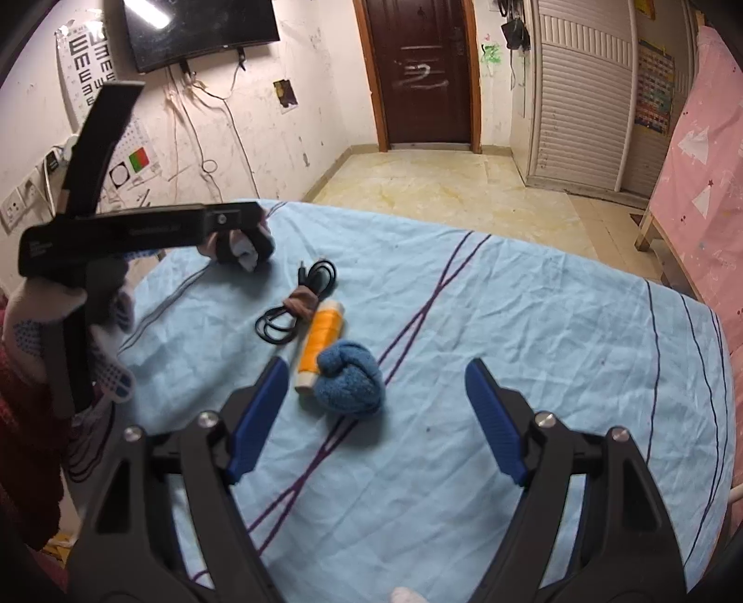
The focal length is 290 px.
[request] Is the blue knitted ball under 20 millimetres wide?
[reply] no
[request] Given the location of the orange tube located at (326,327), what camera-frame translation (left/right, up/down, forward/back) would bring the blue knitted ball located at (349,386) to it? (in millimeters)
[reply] 17 millimetres left / 21 millimetres up / 39 millimetres forward
